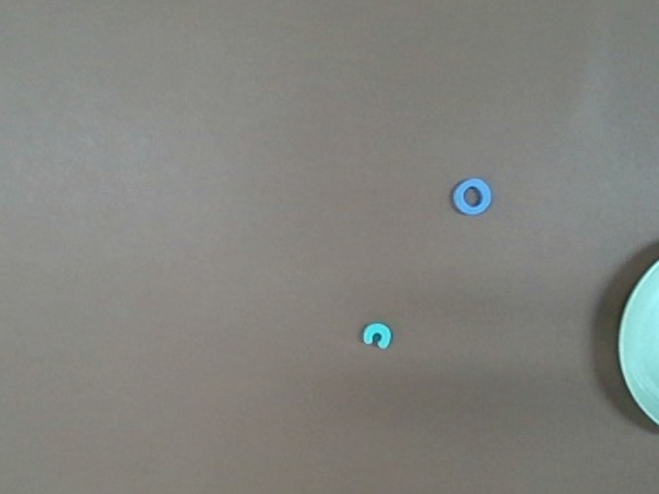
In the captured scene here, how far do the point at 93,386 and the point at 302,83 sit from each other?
34.3 cm

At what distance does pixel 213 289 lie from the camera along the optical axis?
0.603 metres

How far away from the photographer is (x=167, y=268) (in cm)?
59.9

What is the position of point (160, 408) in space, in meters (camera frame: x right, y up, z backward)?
(-0.160, -0.154, -0.603)

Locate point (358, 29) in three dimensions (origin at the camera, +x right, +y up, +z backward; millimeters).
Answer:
(24, 195, -605)

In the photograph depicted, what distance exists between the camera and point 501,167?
62.0 cm

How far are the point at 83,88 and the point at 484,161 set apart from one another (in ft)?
1.222

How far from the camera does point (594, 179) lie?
0.627 m

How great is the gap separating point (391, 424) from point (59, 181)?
1.263 feet

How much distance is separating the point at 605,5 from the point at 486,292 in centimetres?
28.0

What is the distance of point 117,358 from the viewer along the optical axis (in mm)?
598

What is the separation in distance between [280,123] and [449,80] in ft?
0.519

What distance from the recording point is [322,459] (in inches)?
24.27

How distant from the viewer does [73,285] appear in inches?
23.31

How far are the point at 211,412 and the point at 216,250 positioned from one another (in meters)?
0.154

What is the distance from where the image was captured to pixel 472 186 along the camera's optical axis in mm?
616

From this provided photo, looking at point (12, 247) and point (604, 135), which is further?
point (604, 135)

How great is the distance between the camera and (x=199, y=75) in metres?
0.595

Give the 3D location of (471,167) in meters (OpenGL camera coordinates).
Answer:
(0.129, 0.072, -0.618)
